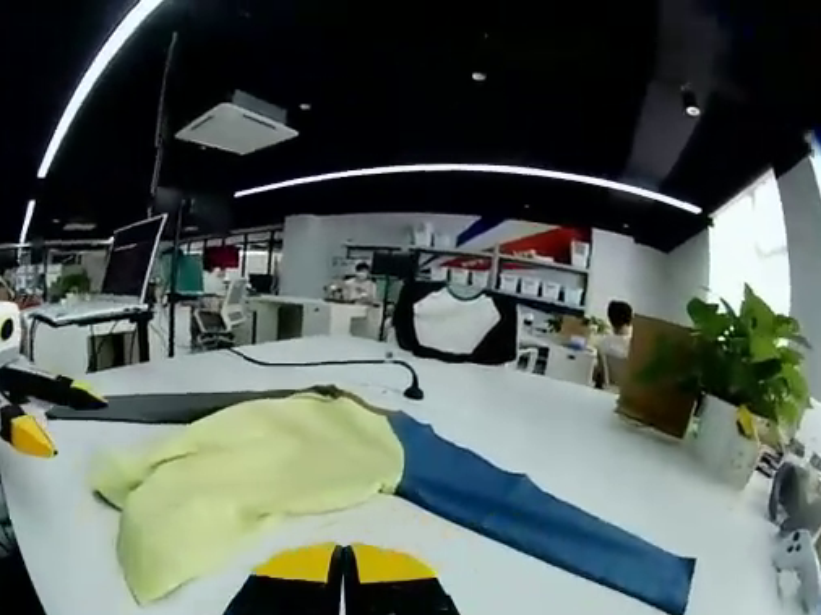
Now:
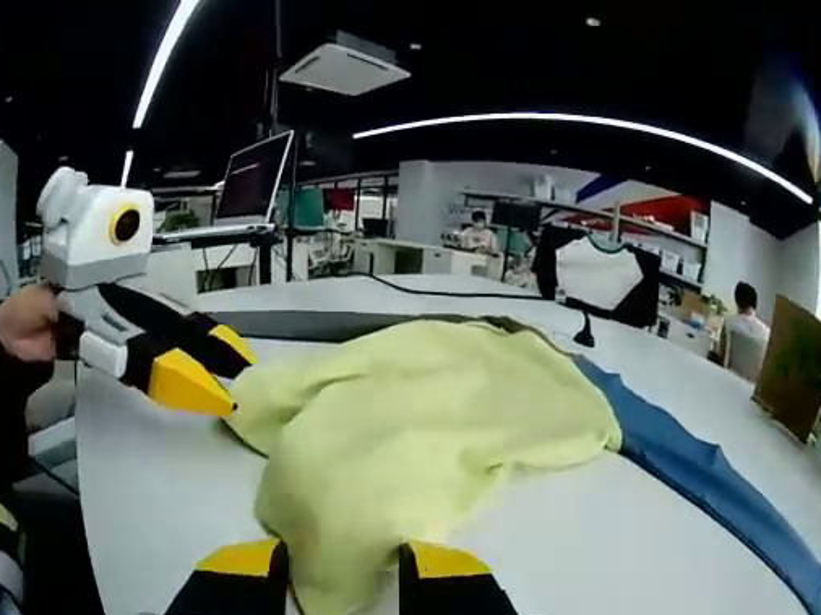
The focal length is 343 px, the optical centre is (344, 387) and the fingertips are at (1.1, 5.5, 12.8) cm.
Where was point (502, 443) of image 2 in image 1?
[274, 498]
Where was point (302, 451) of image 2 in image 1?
[138, 513]
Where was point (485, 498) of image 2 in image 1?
[249, 540]
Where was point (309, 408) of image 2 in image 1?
[147, 481]
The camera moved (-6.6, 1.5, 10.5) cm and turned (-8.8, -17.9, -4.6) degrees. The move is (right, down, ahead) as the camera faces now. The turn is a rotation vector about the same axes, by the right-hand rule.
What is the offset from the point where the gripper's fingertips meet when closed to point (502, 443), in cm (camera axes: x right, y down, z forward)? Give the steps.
In image 1: (274, 498)
Lens distortion: too large to triangulate
Estimated depth ≈ 18.2 cm
Right of the camera ≈ 9.2 cm
Down from the camera ≈ 3.2 cm
Offset = (right, down, depth) − fingertips = (9.2, 3.2, 18.2) − (1.1, 5.5, 12.8) = (8.1, -2.3, 5.4) cm
Would closing now pinch that exact spot? no
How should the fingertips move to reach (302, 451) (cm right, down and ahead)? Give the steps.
In image 1: (138, 513)
Lens distortion: too large to triangulate
Estimated depth ≈ 14.7 cm
Right of the camera = (x − centre x) × depth ÷ focal length = (302 − 344) × 14.7 ÷ 343 = -1.8 cm
Down from the camera = (y − centre y) × depth ÷ focal length = (451 − 387) × 14.7 ÷ 343 = 2.7 cm
Offset = (right, down, depth) − fingertips = (-1.8, 2.7, 14.7) − (1.1, 5.5, 12.8) = (-2.9, -2.8, 1.9) cm
Would closing now pinch that exact spot? no
